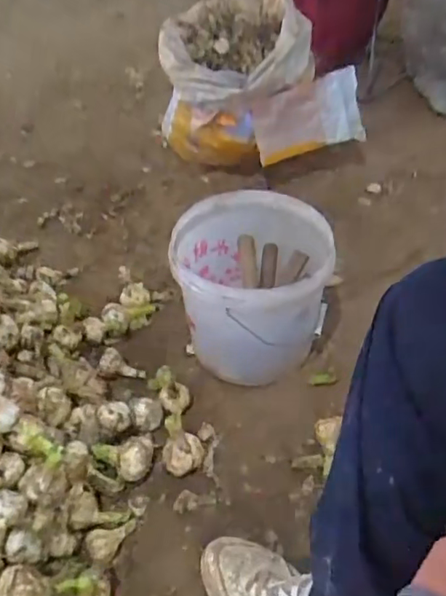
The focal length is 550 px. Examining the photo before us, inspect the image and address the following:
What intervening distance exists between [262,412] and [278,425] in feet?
0.12

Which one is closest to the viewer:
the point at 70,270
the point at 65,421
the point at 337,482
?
the point at 337,482

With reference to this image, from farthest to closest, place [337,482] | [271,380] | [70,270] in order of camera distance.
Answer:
[70,270] > [271,380] > [337,482]

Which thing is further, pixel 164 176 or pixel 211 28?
pixel 164 176

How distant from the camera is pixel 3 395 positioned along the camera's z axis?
72.5 centimetres

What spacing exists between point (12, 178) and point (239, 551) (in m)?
1.00

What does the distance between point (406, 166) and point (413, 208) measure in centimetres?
14.7

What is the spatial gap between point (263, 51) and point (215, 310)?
70.5 cm

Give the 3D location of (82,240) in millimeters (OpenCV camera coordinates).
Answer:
(-288, -119, 1137)

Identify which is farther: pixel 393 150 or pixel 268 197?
pixel 393 150

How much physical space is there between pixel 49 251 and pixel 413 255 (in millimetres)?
724

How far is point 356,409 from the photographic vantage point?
535 mm

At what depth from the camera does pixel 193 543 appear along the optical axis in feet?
2.35

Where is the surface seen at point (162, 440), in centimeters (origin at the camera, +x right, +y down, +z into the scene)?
(-9.4, 22.2, 87.5)

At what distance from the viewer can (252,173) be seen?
1.29 m

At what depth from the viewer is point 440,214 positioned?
1.15m

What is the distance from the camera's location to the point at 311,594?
57.2cm

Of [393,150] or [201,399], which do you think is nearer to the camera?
[201,399]

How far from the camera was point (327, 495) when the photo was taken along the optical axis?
0.60m

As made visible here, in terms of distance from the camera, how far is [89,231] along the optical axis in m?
1.18

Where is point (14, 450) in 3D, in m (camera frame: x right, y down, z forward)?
(-0.277, 0.203, 0.749)

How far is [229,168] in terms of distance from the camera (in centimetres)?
129.2

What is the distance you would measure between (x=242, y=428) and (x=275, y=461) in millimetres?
78
